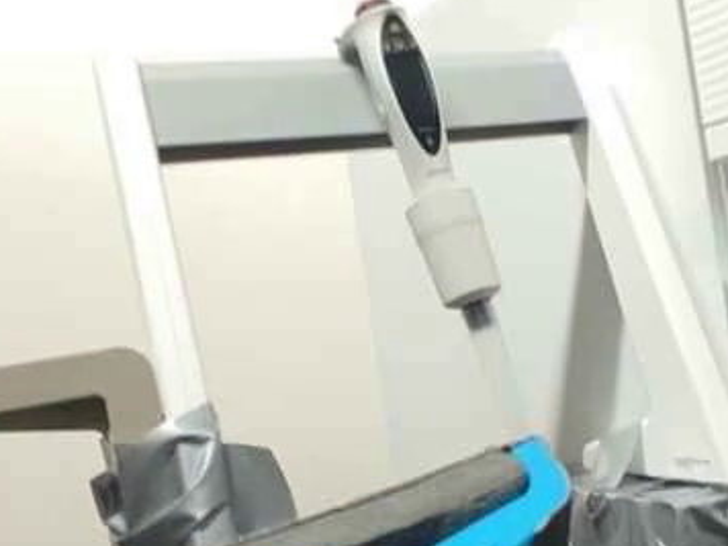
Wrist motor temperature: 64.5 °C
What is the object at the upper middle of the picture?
It is a white handheld pipette with a dark oval panel.

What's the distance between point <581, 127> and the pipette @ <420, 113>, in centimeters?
12.3 cm

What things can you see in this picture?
There is a pipette, a white and grey frame, a black and blue piece at the bottom, and some wrinkled grey and black material.

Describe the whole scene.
A white pipette is held upright at a slight tilt against the grey crossbar of a white frame. Below it is a black and bright blue piece, with wrinkled grey material to the left and wrinkled black material to the right. The background is pale and plain.

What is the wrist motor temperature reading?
64.5 °C

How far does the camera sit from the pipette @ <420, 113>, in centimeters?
48.3 cm

